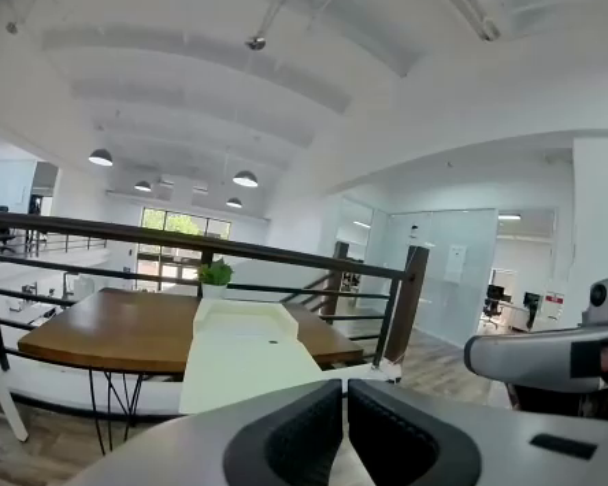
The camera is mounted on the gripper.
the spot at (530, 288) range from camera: 326 cm
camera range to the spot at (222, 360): 45 cm
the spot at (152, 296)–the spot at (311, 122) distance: 421 cm
